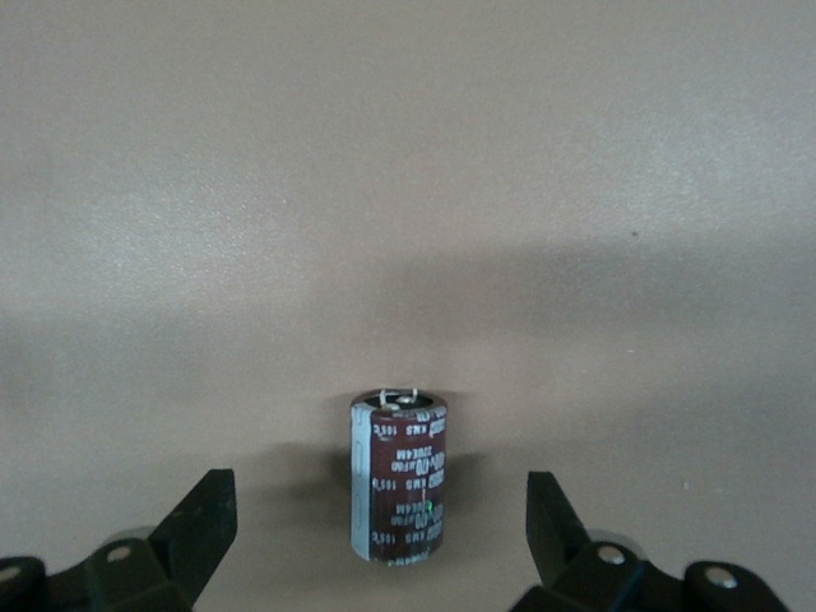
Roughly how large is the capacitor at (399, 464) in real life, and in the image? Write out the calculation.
Physical size ≈ 5.2 cm
Edge pixels: (399, 389), (399, 565)
Size in the image = 565 − 389 = 176 px
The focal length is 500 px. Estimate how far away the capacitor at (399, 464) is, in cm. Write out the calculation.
Depth = focal length × physical size ÷ size in the image = 500 × 5.2 ÷ 176 = 14.8 cm
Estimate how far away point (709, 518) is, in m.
0.174
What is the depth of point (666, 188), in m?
0.163
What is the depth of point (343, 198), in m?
0.163
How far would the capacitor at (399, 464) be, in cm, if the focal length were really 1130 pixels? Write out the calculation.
Depth = focal length × physical size ÷ size in the image = 1130 × 5.2 ÷ 176 = 33.4 cm
